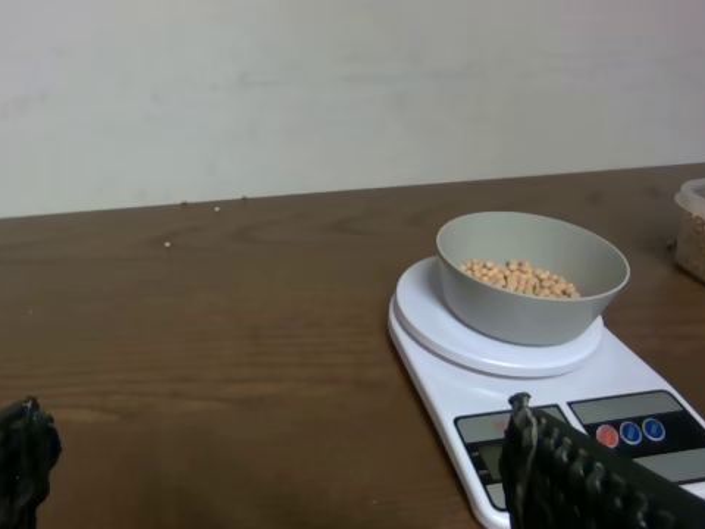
**my fingertips and the white kitchen scale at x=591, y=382: how far apart (cm)?**
28.5 cm

